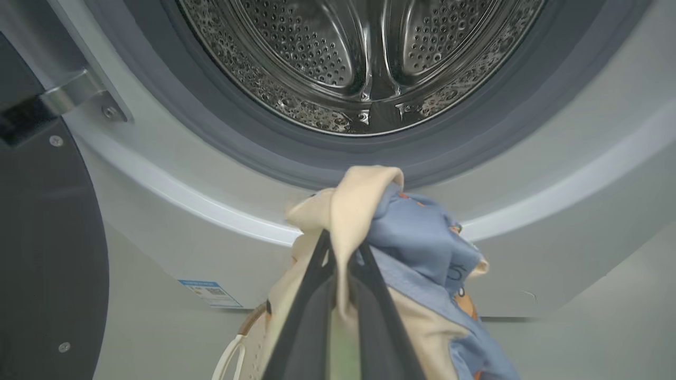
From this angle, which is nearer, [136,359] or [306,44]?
[136,359]

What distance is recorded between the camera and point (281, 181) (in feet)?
0.853

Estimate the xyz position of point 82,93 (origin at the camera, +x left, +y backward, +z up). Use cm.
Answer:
(18.9, -18.4, 8.1)

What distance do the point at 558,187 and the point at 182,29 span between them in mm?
358

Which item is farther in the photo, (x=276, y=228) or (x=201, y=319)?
(x=201, y=319)

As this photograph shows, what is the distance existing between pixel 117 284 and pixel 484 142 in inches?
24.11

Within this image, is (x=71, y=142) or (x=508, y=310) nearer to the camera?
(x=71, y=142)

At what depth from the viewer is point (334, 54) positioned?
0.519 m

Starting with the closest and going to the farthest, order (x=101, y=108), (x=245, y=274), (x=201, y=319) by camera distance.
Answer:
(x=101, y=108)
(x=245, y=274)
(x=201, y=319)

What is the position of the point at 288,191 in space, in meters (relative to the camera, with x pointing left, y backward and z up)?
(0.051, -0.271, 0.010)

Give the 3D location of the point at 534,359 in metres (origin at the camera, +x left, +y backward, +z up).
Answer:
(-0.327, -0.416, -0.263)

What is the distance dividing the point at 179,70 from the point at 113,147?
0.103 meters

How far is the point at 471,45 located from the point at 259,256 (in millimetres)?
517

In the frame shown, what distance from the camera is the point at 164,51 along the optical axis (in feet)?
0.611

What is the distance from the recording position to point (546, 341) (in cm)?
43.4

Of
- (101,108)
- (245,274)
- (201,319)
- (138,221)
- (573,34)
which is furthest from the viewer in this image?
(201,319)

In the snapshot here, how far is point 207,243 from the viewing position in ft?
1.036

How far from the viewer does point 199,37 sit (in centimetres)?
23.8

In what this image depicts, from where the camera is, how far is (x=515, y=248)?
0.942 ft

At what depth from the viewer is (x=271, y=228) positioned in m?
0.302

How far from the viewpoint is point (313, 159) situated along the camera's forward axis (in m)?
0.245

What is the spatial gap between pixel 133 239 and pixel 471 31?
24.88 inches

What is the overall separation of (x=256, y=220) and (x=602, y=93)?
0.311 meters
